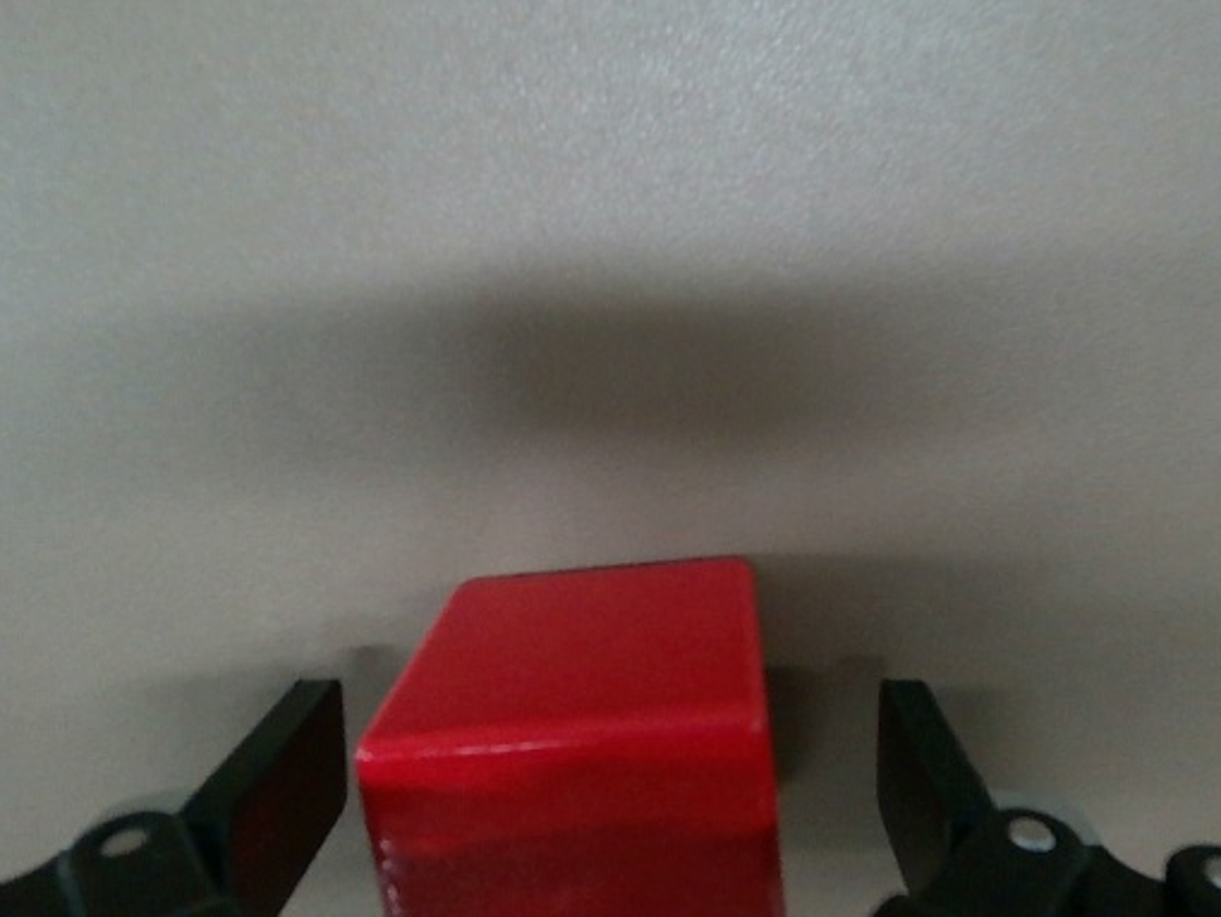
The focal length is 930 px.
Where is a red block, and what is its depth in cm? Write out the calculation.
Position in the image: (563, 760)
Opposite edges: (357, 767), (767, 735)
Size in the image = √((767 - 357)² + (767 - 735)²) = 411 px
Physical size ≈ 4.8 cm
Depth = focal length × physical size / size in the image = 930 × 4.8 / 411 = 10.9 cm
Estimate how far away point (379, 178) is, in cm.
14.4
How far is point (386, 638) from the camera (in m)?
0.155
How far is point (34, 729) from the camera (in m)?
0.159
